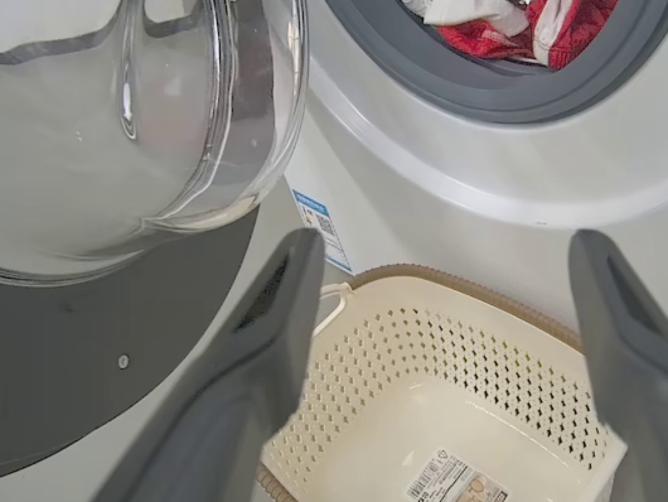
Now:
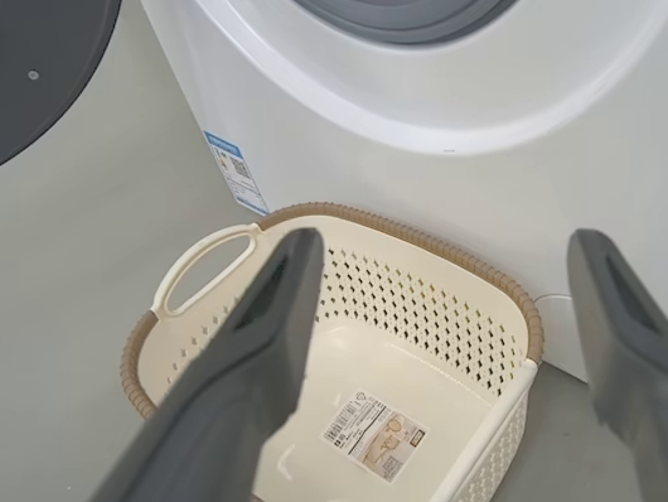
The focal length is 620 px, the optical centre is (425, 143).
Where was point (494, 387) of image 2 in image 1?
[586, 461]
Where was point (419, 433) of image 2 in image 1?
[501, 495]
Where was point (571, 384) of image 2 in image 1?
hidden
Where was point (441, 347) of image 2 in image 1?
[524, 409]
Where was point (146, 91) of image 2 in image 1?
hidden
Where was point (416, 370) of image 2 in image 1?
[499, 431]
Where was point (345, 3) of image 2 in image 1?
[444, 81]
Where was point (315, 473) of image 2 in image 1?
out of view
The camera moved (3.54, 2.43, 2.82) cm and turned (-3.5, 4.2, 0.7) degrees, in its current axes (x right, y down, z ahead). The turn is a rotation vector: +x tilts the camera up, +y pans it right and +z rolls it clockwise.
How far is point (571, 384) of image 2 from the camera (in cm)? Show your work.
Match in image 1: hidden, so can't triangulate
Depth ~ 51.1 cm
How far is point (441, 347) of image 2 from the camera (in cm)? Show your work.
Match in image 1: (524, 409)
Lens distortion: small
With the camera's turn undone = (524, 409) rotated by (3.5, -4.2, -0.7) degrees = (479, 362)
Disparity in x = 479 - 441 = 38 px
Pixels from centre = 479 - 425 = 54 px
Depth = (focal length * move right - pixels from centre * move ahead) / disparity = (620 * 3.54 - 54 * 2.82) / 38 = (2194.8 - 152.28) / 38 = 2042.52 / 38 = 53.8 cm
